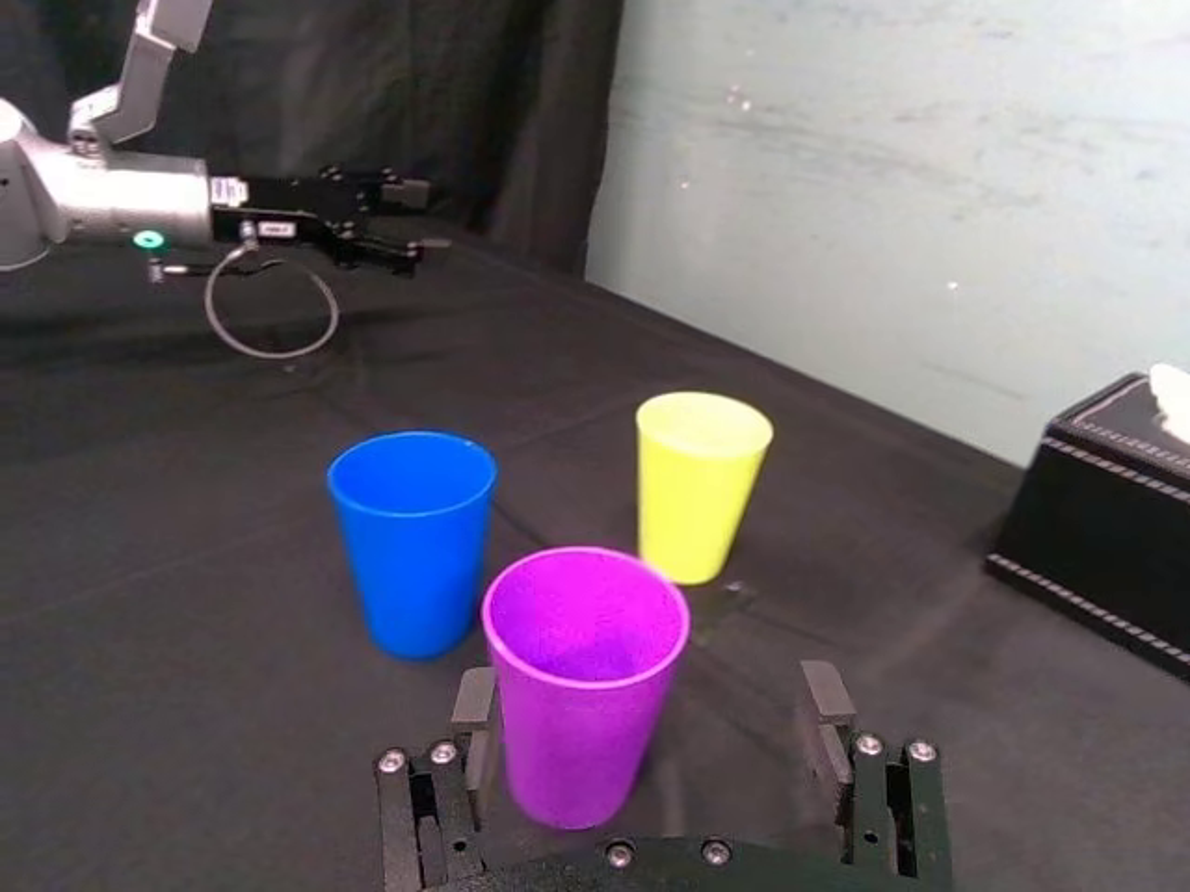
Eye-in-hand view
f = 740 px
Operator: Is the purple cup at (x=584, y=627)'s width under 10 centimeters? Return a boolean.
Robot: true
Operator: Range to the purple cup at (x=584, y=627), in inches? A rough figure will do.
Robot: 10 inches
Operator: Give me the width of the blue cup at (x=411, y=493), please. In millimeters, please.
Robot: 54 millimeters
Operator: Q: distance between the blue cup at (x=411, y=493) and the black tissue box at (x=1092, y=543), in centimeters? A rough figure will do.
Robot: 33 centimeters
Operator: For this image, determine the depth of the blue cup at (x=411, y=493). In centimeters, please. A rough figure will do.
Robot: 33 centimeters
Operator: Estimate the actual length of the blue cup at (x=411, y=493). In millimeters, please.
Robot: 92 millimeters
